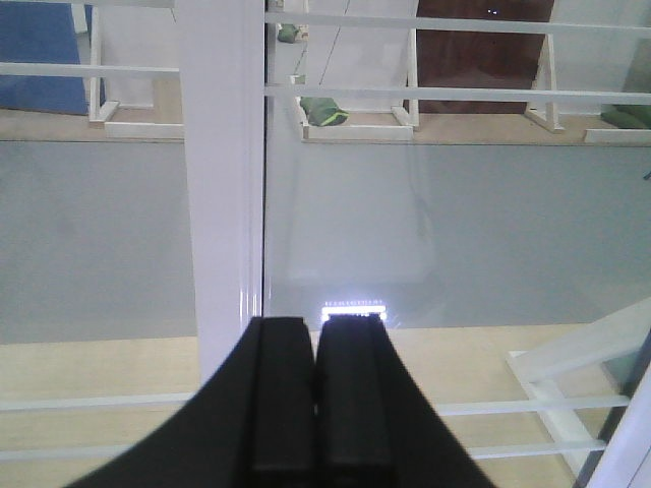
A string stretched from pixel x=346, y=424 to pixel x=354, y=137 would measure 46.7 centimetres.
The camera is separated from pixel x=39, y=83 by 47.6 centimetres.
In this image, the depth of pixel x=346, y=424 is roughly 7.9 centimetres.
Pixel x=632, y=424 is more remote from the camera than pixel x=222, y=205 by 31.1 centimetres.
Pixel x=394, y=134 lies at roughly 53.0 centimetres from the camera.
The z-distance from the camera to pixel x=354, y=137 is 52.9 centimetres.
